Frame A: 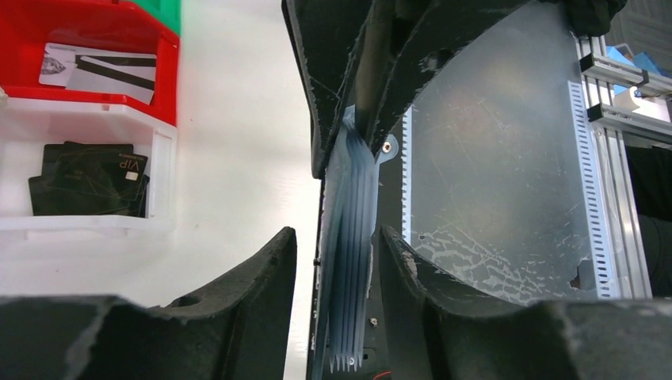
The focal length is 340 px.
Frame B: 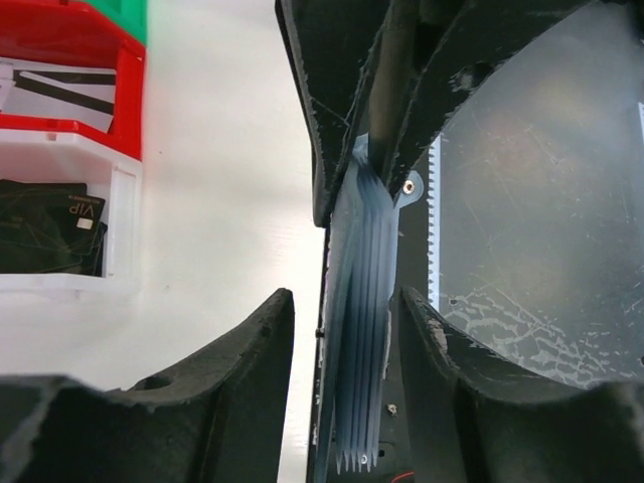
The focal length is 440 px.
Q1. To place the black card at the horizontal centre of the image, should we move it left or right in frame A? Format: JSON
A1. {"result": "right"}

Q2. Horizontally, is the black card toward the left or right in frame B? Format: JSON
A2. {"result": "left"}

